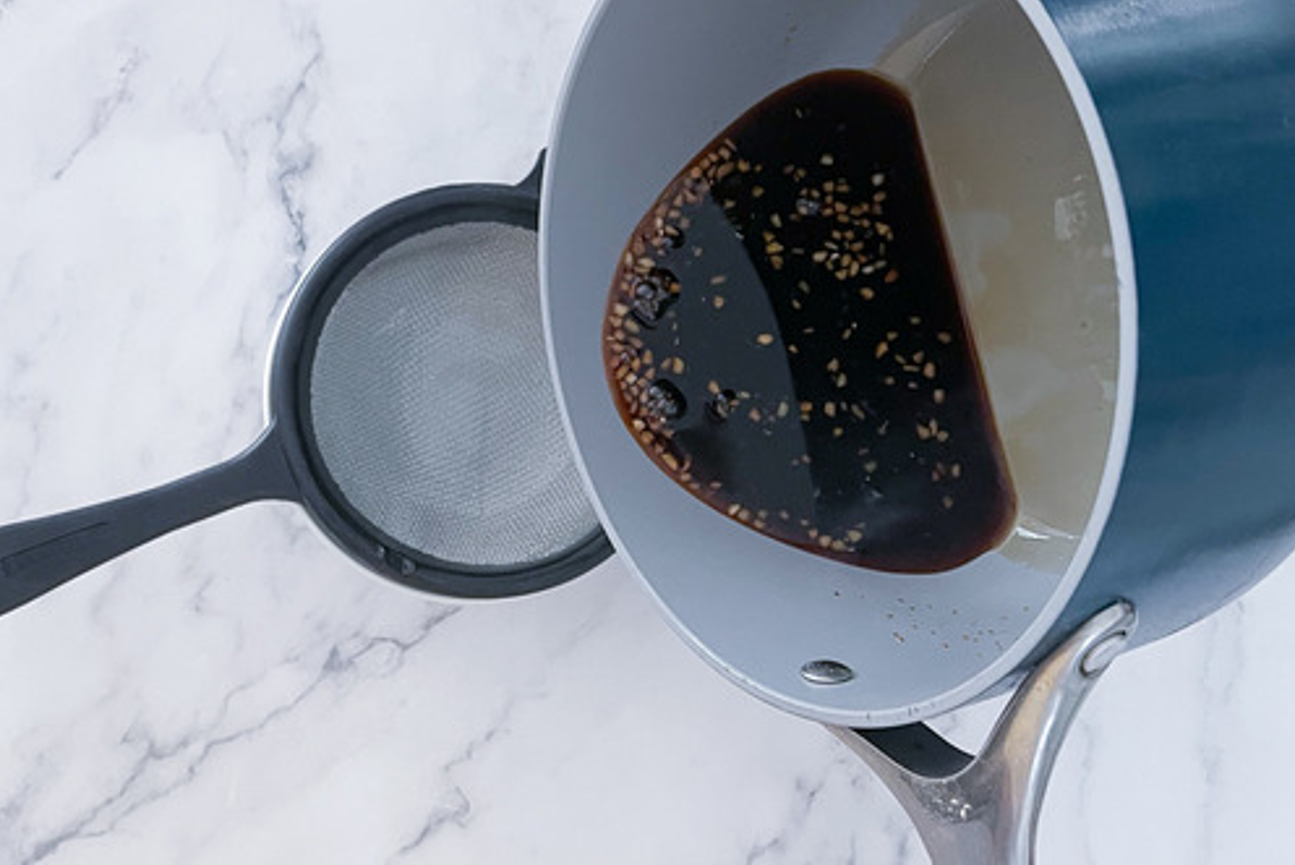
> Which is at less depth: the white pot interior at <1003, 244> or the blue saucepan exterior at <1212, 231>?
That would be the blue saucepan exterior.
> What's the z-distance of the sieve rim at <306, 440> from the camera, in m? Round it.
0.77 meters or so.
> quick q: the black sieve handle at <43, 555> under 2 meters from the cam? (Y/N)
Y.
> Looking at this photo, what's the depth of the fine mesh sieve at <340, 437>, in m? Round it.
It's roughly 0.78 meters from the lens.
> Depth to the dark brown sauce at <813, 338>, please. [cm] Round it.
The camera is 75 centimeters from the dark brown sauce at <813, 338>.
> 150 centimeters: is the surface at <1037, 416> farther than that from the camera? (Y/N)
N.
